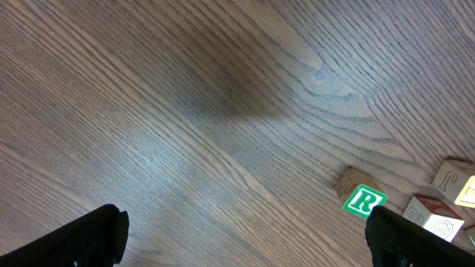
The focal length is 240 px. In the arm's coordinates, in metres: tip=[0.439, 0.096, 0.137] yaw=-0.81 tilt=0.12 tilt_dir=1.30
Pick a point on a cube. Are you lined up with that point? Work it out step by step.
Cube: pixel (360, 193)
Going straight down, the gripper lands at: (247, 117)
Error right in the picture ~ 0.103 m
Error up in the picture ~ -0.058 m
Picture right, in the arm's axes = (cos(yaw), sin(yaw)) = (cos(-0.81), sin(-0.81)) = (0.689, -0.724)
Picture up, in the arm's axes = (-sin(yaw), cos(yaw)) = (0.724, 0.689)
Move = error right * picture right + error up * picture up = 0.103 * (0.689, -0.724) + (-0.058) * (0.724, 0.689) = (0.029, -0.115) m
New position = tip + move = (0.439, 0.096) + (0.029, -0.115) = (0.468, -0.019) m
Distance to move = sqrt(0.029**2 + (-0.115)**2) = 0.119 m
Lined up (within 0.02 m)? 0.119 >= 0.02, so no
